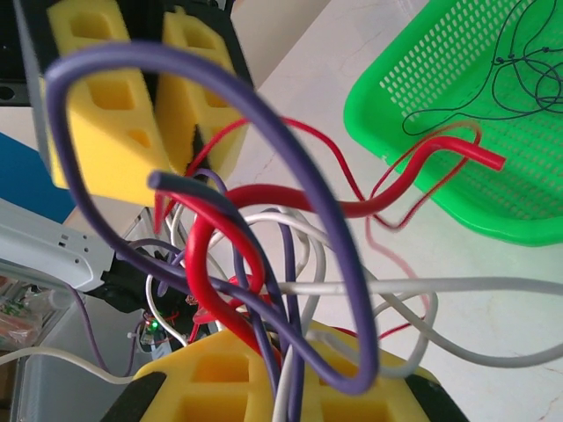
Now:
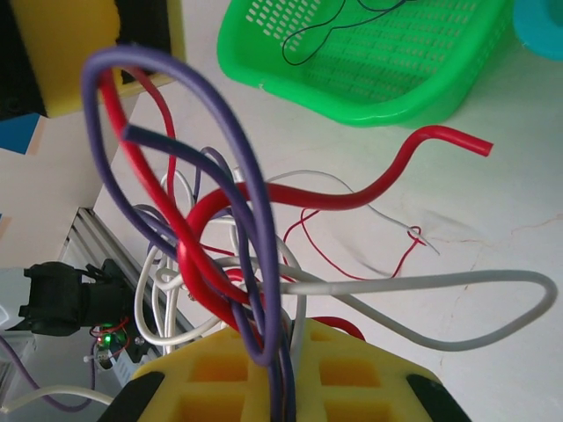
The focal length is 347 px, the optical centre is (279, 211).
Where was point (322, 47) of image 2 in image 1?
[441, 125]
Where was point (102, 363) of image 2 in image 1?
[144, 346]
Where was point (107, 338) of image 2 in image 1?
[154, 325]
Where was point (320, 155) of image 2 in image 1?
[413, 228]
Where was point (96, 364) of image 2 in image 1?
[137, 343]
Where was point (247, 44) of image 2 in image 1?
[373, 107]
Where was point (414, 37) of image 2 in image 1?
[544, 148]
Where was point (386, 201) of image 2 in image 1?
[472, 298]
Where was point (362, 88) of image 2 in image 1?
[474, 179]
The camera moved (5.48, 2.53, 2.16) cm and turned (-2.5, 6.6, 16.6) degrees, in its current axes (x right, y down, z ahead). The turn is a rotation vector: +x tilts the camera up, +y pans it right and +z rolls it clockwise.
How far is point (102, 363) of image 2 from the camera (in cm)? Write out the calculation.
In image 1: (144, 346)
Lens distortion: small
Without the rotation = (144, 346) rotated by (2.5, -6.6, -16.6) degrees = (144, 374)
Parallax in x = 144 - 102 = 42 px
Pixels from centre = 144 - 279 = -135 px
Depth = (focal length × move right - pixels from centre × move ahead) / parallax = (347 × 5.48 - (-135) × 2.16) / 42 = (1901.56 - (-291.6)) / 42 = 2193.16 / 42 = 52.2 cm
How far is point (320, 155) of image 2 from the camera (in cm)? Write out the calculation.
In image 1: (413, 228)
Lens distortion: small
Without the rotation = (413, 228) rotated by (2.5, -6.6, -16.6) degrees = (367, 181)
Parallax in x = 367 - 320 = 47 px
Pixels from centre = 367 - 279 = 88 px
Depth = (focal length × move right - pixels from centre × move ahead) / parallax = (347 × 5.48 - 88 × 2.16) / 47 = (1901.56 - 190.08) / 47 = 1711.48 / 47 = 36.4 cm
